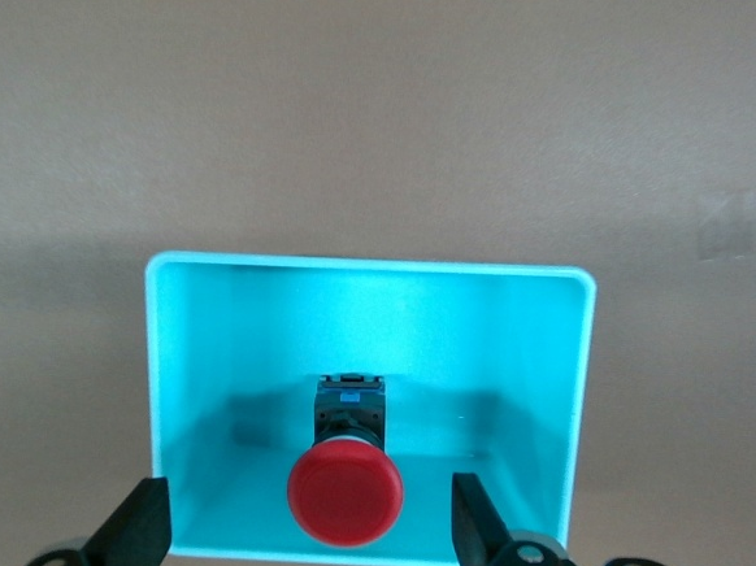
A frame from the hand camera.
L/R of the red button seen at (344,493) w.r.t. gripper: right
